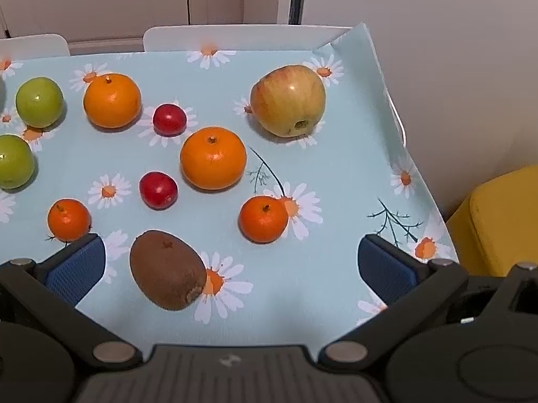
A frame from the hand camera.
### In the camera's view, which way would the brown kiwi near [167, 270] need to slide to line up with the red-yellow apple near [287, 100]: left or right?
Right.

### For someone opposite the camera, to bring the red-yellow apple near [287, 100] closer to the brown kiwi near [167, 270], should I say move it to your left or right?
Right.

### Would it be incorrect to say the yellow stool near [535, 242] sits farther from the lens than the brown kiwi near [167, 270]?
No.

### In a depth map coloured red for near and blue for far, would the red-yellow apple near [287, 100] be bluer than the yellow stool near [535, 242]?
No.

